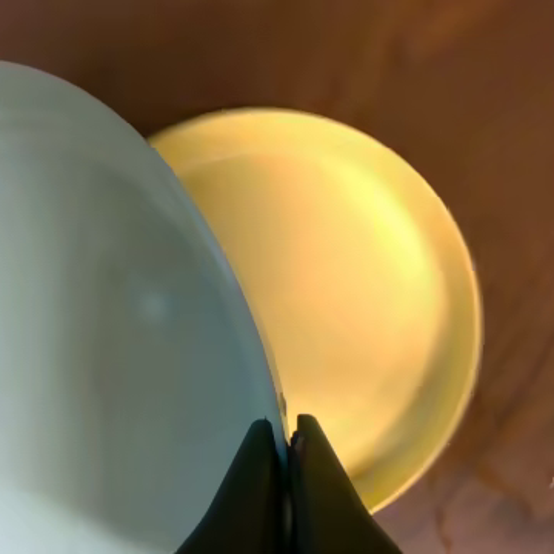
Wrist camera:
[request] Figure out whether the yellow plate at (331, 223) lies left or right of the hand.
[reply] right
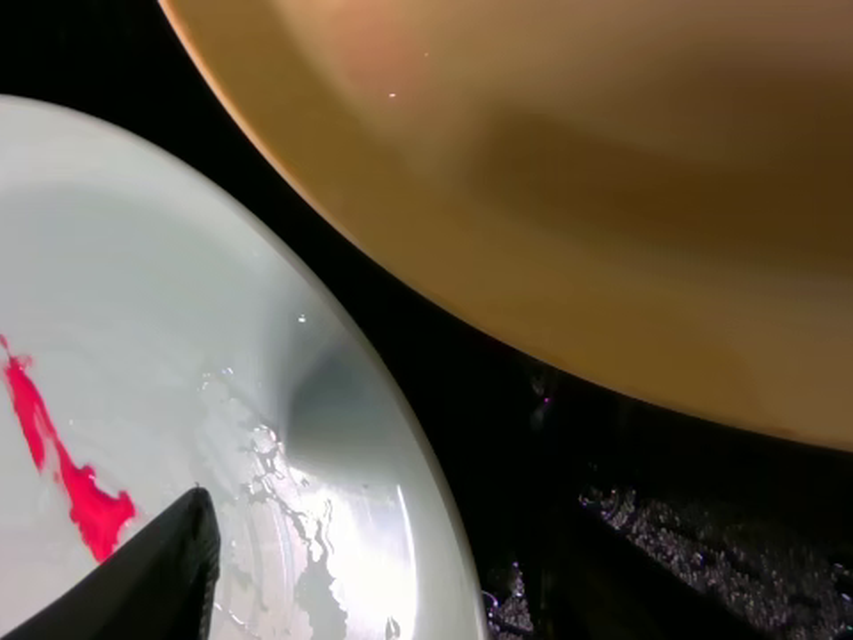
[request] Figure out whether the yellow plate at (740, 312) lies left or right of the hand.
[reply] right
